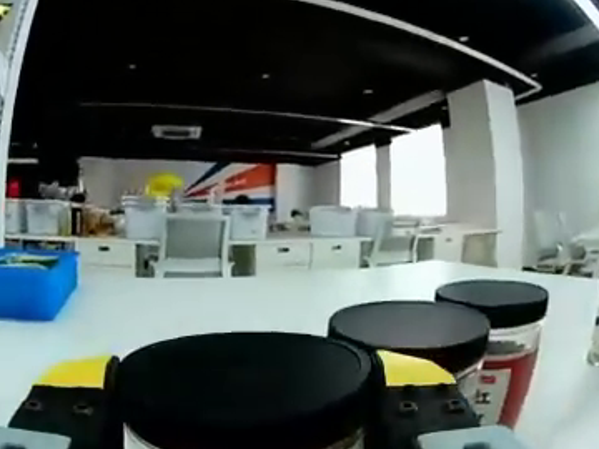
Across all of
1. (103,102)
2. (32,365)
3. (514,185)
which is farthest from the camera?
(103,102)

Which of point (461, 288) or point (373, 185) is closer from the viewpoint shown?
point (461, 288)

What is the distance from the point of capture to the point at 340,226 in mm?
2702

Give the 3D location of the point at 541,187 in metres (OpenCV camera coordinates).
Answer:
(3.541, -0.421, 4.197)

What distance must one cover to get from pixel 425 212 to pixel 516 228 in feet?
5.49

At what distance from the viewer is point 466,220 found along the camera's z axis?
4.18 m

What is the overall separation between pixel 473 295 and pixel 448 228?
3.25m

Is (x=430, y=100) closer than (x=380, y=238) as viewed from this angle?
No

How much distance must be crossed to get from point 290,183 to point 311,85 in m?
2.11

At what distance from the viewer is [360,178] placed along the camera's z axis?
20.525 ft

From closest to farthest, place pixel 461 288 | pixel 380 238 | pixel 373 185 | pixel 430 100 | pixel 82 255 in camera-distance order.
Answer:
pixel 461 288, pixel 82 255, pixel 380 238, pixel 430 100, pixel 373 185

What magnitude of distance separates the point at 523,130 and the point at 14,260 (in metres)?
5.79

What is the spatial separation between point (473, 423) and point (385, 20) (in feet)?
11.14

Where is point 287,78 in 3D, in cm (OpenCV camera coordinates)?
(-12.2, -182.4, 417.4)

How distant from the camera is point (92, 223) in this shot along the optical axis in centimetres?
209.3

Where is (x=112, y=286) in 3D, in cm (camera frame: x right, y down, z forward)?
(-42.0, 15.2, 71.4)

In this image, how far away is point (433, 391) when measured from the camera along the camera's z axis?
7.8 centimetres

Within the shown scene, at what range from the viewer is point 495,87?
12.476ft

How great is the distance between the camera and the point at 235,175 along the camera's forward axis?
5.78 meters

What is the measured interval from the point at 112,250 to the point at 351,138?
477.7 centimetres

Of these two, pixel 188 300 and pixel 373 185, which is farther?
pixel 373 185

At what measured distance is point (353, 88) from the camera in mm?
4495

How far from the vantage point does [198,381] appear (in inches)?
3.47
